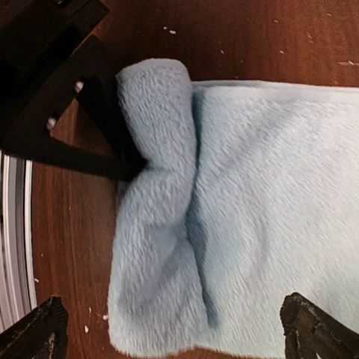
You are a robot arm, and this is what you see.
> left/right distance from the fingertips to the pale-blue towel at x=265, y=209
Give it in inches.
right by 1.9 in
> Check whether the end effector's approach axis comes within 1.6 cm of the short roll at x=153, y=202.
no
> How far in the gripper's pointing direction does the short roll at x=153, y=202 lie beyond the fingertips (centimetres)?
about 4.3 cm
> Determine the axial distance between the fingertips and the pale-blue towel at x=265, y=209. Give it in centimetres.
about 5.0 cm
